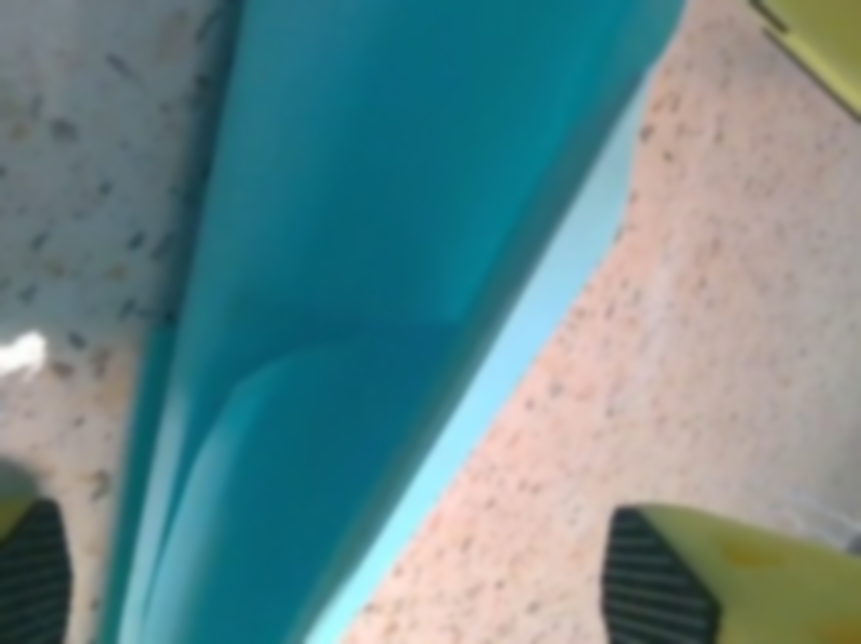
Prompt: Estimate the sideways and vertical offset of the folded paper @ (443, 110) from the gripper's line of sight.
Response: Right by 12 millimetres, then up by 32 millimetres

